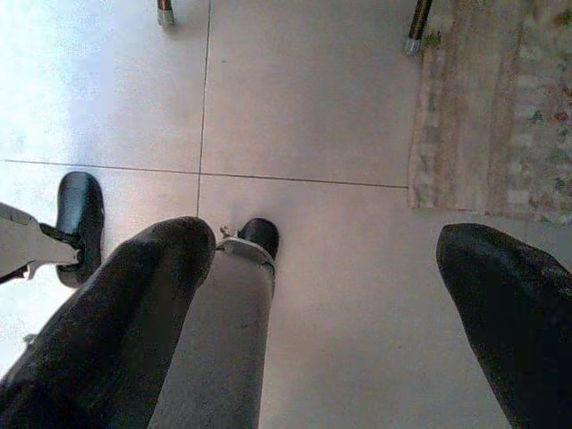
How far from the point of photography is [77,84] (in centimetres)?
58.4

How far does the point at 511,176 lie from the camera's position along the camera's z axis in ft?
2.04

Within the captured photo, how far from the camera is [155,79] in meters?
0.58

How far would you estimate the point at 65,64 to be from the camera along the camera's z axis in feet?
1.91

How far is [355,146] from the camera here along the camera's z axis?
60.5 centimetres

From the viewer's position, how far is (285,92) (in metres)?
0.59

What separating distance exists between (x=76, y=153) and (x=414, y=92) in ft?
1.86

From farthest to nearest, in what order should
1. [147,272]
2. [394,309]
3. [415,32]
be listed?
1. [394,309]
2. [415,32]
3. [147,272]

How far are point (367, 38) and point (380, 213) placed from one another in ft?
0.94

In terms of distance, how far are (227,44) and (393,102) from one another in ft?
0.94

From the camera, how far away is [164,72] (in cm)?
58.5

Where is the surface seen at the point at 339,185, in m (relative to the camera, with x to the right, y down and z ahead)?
(0.089, -0.042, 0.610)

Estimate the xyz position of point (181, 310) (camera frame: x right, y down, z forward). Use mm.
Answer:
(-24, 23, 84)

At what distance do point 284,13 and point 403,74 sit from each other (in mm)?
218

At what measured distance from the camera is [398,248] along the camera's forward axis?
0.62 metres

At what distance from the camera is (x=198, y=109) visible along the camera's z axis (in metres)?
0.59

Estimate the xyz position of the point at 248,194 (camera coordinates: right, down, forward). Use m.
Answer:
(-0.064, -0.026, 0.605)

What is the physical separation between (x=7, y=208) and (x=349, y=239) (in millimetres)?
473

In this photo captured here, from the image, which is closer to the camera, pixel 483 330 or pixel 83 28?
pixel 483 330

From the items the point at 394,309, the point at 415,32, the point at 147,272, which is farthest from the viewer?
the point at 394,309

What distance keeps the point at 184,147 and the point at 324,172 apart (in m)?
0.24
